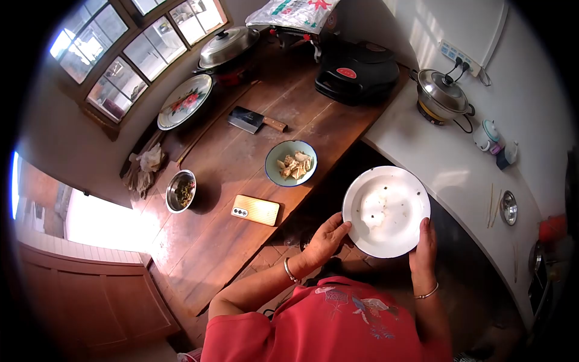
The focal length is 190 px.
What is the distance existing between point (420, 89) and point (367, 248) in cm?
69.2

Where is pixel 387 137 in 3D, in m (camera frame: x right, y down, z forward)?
(0.373, -0.227, 0.672)

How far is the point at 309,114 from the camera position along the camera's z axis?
688 millimetres

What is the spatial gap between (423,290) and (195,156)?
0.918 m

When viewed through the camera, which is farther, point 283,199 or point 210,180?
point 210,180

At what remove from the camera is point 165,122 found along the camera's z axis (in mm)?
692

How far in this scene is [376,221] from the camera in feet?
1.261

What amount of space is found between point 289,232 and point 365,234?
959 mm

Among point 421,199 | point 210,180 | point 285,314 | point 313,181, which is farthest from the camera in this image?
point 210,180

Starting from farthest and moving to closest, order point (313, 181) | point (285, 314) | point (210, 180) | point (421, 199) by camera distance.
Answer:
point (210, 180)
point (313, 181)
point (421, 199)
point (285, 314)

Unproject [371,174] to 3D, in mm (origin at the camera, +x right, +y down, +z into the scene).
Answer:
(165, -42, 386)

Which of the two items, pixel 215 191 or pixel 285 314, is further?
pixel 215 191

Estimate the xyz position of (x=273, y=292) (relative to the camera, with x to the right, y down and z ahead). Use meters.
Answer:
(-0.048, 0.196, 0.327)

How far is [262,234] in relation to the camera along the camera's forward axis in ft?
1.891

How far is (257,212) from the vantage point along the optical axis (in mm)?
595

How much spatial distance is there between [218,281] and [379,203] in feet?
1.865

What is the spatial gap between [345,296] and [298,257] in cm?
12.2

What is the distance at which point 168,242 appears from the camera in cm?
62.6

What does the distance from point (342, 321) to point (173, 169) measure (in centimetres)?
86.7

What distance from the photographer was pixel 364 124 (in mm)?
630

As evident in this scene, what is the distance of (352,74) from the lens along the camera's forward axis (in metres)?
0.565

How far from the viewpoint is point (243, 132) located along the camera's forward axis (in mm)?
702

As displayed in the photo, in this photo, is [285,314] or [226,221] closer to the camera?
[285,314]
